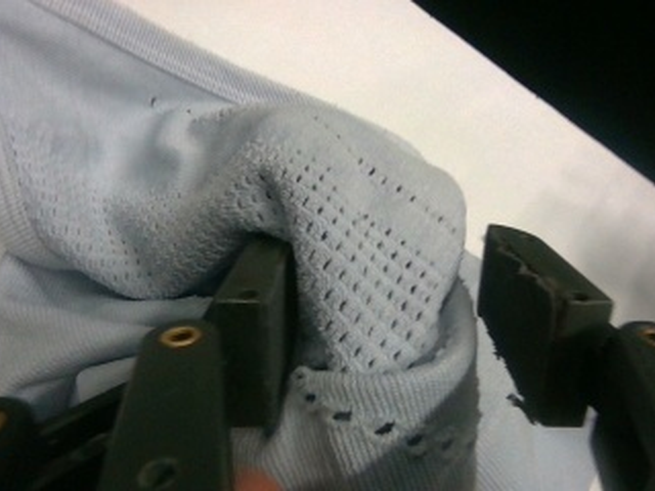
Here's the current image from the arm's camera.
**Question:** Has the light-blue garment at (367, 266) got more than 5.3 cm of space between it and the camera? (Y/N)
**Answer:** Y.

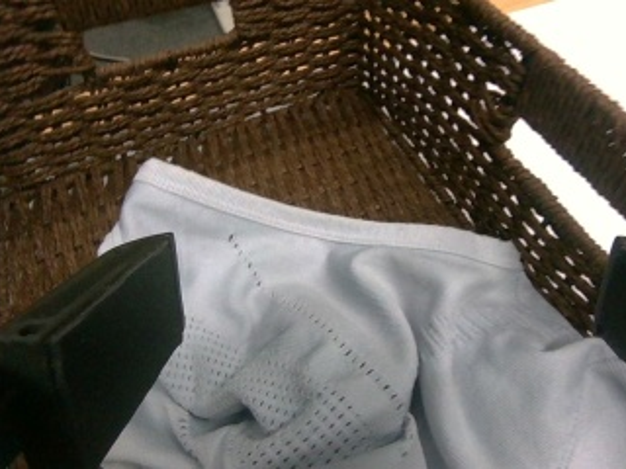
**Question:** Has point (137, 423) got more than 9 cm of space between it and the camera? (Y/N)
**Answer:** Y.

